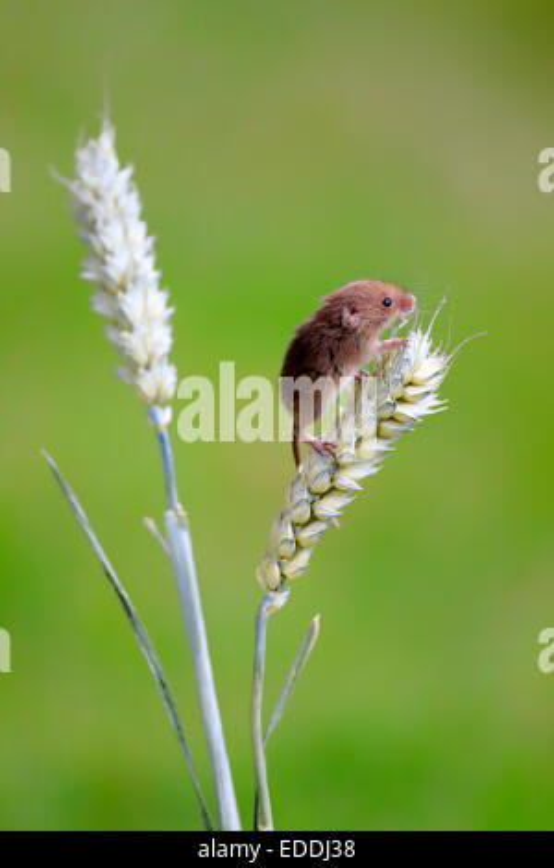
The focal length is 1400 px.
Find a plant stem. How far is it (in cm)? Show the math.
Pixel: (196, 632)
Opposite edges: (156, 407), (229, 828)
Size in pixels = √((229 - 156)² + (828 - 407)²) = 427 px
Physical size ≈ 10.6 cm
Depth = focal length · physical size / size in pixels = 1400 · 10.6 / 427 = 34.8 cm
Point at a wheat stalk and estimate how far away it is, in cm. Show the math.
Pixel: (146, 377)
Opposite edges: (102, 128), (235, 826)
Size in pixels = √((235 - 102)² + (826 - 128)²) = 711 px
Physical size ≈ 17.1 cm
Depth = focal length · physical size / size in pixels = 1400 · 17.1 / 711 = 33.7 cm
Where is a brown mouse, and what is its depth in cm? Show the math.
Pixel: (337, 349)
Opposite edges: (292, 449), (385, 283)
Size in pixels = √((385 - 292)² + (449 - 283)²) = 190 px
Physical size ≈ 5.7 cm
Depth = focal length · physical size / size in pixels = 1400 · 5.7 / 190 = 42.0 cm
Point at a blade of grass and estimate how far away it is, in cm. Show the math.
Pixel: (139, 636)
Opposite edges: (43, 451), (213, 828)
Size in pixels = √((213 - 43)² + (828 - 451)²) = 414 px
Physical size ≈ 10.7 cm
Depth = focal length · physical size / size in pixels = 1400 · 10.7 / 414 = 36.2 cm
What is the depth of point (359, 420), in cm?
37.4
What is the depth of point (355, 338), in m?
0.42
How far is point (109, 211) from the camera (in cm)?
33.6
